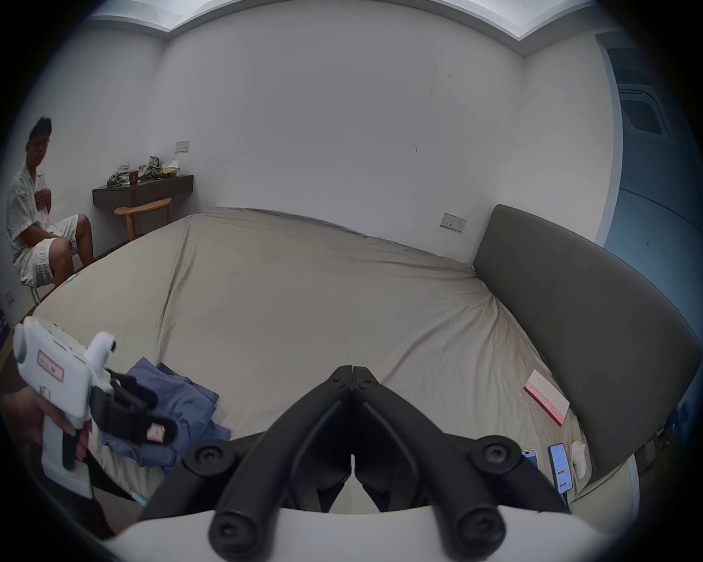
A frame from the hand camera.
Relative to the camera, pixel (457,335) sits at a depth of 63 cm.
Subtracting the depth of pixel (226,322) from that of pixel (490,336) gives 19 cm.
The z-distance from the camera to pixel (469,385) is 45 cm.
The distance from the camera to pixel (281,296) is 61 cm.
Relative to the camera, pixel (333,220) sits at a depth of 136 cm.
Pixel (226,322) lies at a distance from pixel (457,335) of about 70 cm.
